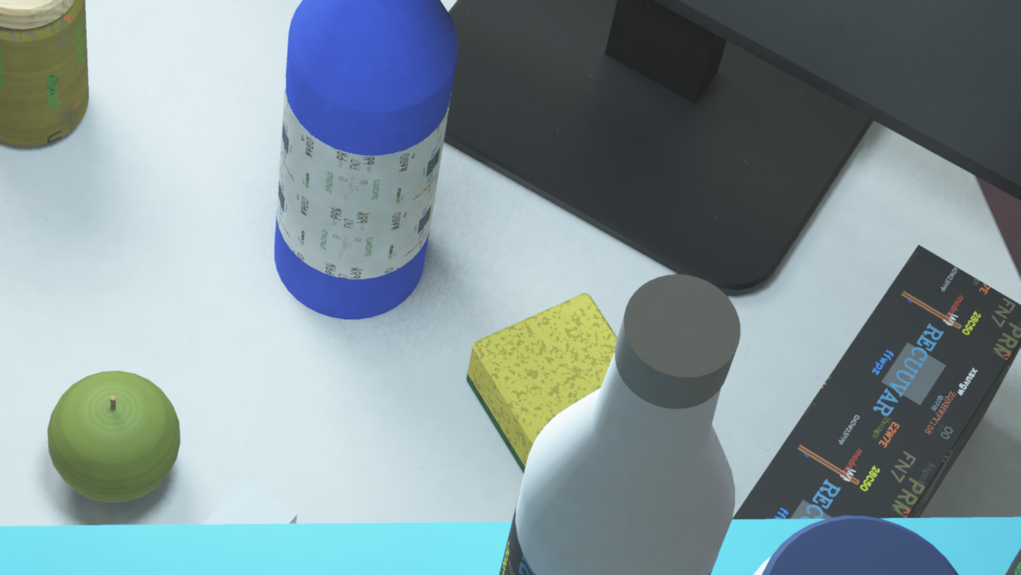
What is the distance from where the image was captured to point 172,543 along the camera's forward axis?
3.035 feet

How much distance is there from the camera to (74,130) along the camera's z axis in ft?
4.741

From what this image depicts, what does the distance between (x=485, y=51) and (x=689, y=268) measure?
6.41 inches

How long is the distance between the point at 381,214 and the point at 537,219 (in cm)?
14.5

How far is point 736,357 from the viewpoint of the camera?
1419 mm

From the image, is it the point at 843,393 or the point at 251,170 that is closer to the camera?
the point at 843,393

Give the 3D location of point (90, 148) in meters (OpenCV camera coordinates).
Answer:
(-0.214, -0.071, 1.441)

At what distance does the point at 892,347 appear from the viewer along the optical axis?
1309 millimetres

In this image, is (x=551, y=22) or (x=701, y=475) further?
(x=551, y=22)

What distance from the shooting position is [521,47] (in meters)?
1.489

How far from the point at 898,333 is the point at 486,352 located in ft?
0.650

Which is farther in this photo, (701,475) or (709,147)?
(709,147)

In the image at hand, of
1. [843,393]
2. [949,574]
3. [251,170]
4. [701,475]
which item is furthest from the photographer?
[251,170]

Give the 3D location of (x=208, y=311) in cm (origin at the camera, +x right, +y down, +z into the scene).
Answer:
(-14.9, 1.2, 140.0)

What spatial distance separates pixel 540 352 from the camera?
136.7 centimetres

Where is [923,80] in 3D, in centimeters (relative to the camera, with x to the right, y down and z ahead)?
(19.7, -9.9, 135.1)

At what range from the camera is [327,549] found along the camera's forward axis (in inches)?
36.61

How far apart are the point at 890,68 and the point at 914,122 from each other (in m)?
0.035

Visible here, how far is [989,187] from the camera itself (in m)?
2.309

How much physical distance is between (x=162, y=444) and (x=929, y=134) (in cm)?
39.9

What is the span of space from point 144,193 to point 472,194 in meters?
0.166

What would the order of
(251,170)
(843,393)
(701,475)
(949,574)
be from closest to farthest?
(701,475) < (949,574) < (843,393) < (251,170)

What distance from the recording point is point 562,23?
149.9cm
